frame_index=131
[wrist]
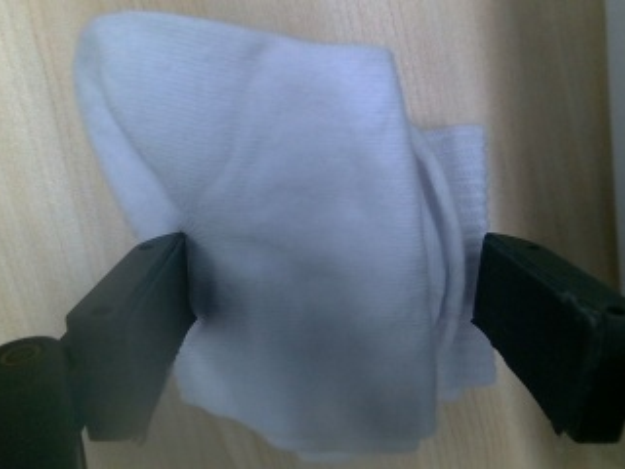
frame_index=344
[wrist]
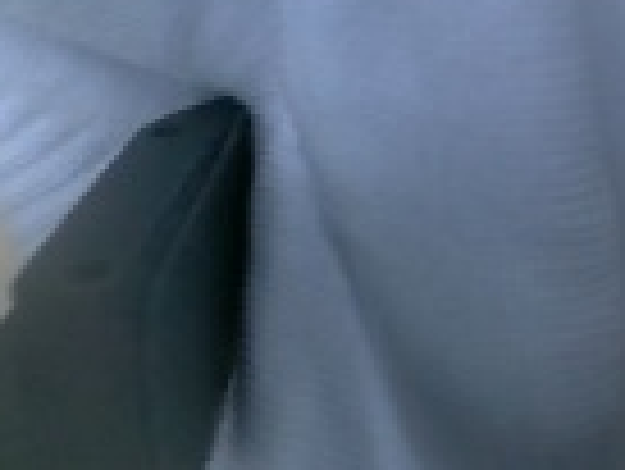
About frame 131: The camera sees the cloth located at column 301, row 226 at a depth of 3.6 in.
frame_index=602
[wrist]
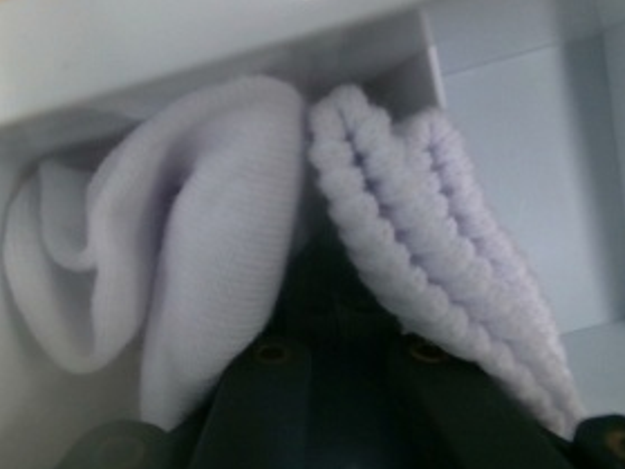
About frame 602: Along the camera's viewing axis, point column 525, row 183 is 5.0 in out.
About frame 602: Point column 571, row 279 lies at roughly 5.2 in from the camera.
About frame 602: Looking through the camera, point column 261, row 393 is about 2.5 in away.
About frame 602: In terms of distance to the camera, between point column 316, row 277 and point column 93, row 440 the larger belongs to point column 316, row 277.
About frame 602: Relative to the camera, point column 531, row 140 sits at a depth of 4.9 in.
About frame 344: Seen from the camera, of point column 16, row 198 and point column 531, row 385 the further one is point column 16, row 198.
